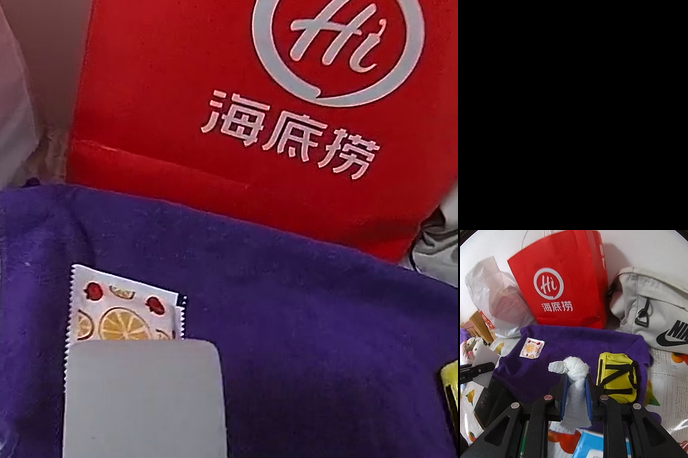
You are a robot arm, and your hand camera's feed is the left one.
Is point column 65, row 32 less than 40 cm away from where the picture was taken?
yes
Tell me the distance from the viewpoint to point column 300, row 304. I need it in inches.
approximately 11.9 in
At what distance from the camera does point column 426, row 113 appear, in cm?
approximately 26.5 cm
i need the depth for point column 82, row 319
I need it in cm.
approximately 22.1 cm
